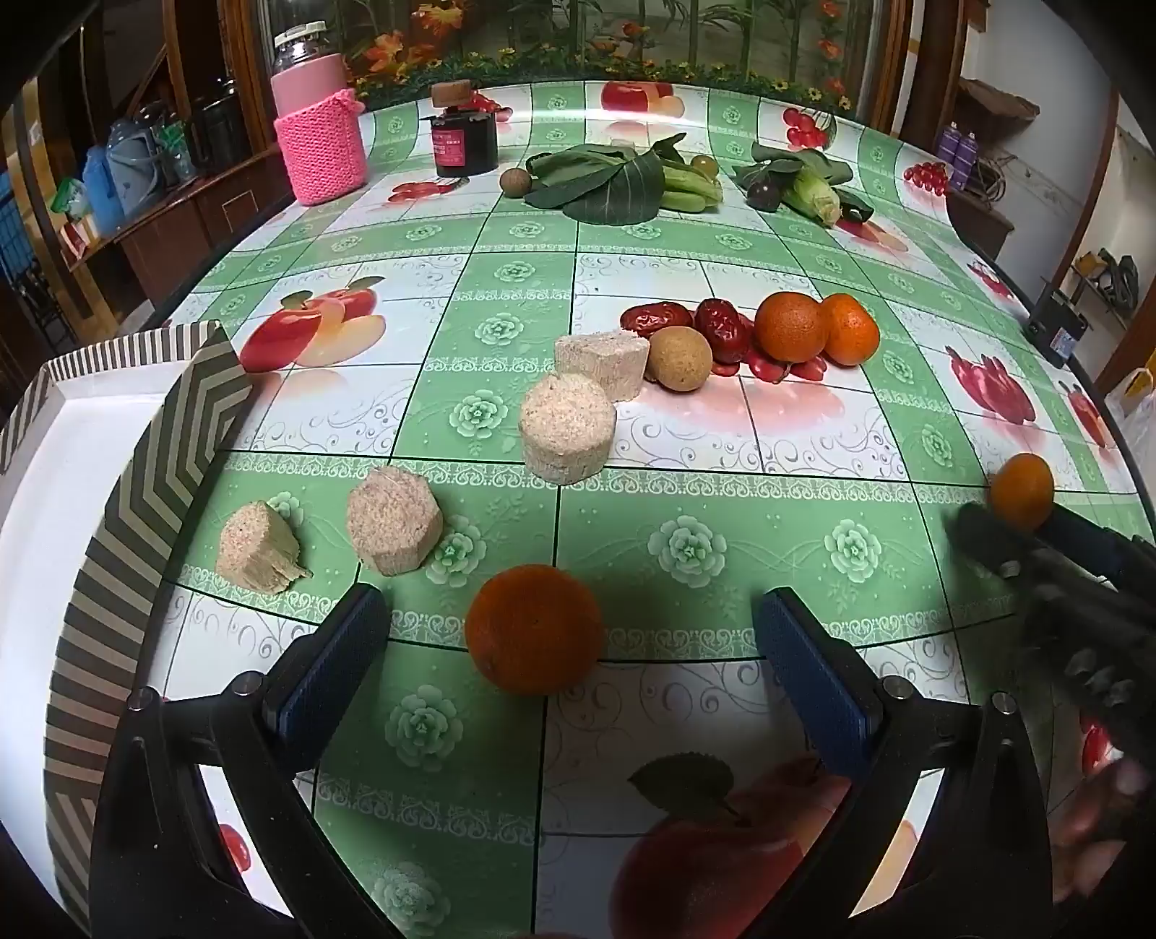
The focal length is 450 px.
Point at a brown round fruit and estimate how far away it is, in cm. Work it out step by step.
Location: (680, 360)
Edges: (675, 391), (684, 326)
Size in pixels = sqrt((684 - 675)^2 + (391 - 326)^2) = 66 px
Actual size ≈ 2.3 cm
Depth = focal length * actual size / size in pixels = 450 * 2.3 / 66 = 15.7 cm
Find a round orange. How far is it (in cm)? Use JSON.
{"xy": [852, 340], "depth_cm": 15.7}
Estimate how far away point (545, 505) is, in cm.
13.4
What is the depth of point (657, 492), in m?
0.14
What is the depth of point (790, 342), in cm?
15.5
